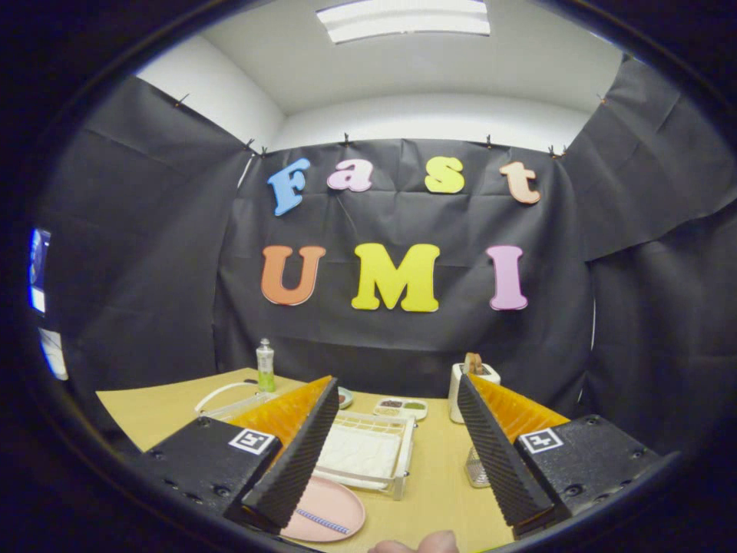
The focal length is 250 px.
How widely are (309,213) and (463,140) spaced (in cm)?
90.1

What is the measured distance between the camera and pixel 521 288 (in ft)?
2.742

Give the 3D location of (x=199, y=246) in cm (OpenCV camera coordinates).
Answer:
(-79.3, -16.0, 94.4)

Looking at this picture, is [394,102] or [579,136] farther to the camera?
[394,102]

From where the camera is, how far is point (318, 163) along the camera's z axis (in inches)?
45.29

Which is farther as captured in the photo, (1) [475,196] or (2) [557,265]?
(1) [475,196]

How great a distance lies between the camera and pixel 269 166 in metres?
1.194

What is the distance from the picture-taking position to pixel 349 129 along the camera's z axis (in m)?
1.369

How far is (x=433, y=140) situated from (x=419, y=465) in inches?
57.86

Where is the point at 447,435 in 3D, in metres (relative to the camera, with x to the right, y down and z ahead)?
(0.171, 0.434, 0.445)

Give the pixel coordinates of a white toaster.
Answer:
(457, 395)

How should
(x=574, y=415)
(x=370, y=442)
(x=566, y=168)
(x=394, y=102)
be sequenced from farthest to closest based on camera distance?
1. (x=394, y=102)
2. (x=566, y=168)
3. (x=574, y=415)
4. (x=370, y=442)

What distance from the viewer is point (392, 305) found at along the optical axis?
36.33 inches

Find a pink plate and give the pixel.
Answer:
(333,504)

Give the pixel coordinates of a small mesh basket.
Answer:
(476, 468)

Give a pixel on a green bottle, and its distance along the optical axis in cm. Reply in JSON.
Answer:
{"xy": [265, 367], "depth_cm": 69.0}

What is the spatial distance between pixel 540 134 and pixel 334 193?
1341 millimetres

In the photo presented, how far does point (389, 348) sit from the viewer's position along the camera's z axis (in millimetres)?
878

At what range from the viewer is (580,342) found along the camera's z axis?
0.684 metres

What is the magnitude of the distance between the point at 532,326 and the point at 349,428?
781 mm

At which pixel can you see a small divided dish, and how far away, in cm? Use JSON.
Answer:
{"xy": [401, 406], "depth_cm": 64.6}

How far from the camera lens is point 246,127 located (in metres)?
1.325

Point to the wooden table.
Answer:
[440,484]
